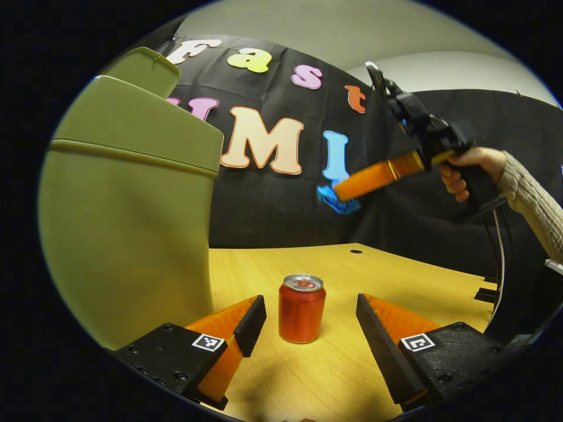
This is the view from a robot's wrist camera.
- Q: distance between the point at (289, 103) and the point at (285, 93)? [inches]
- 2.7 inches
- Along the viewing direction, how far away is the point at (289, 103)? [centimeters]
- 74.4 centimeters
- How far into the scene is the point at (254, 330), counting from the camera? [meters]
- 0.109 meters
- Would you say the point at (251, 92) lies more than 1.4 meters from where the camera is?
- No
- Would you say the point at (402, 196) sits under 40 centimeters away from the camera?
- No
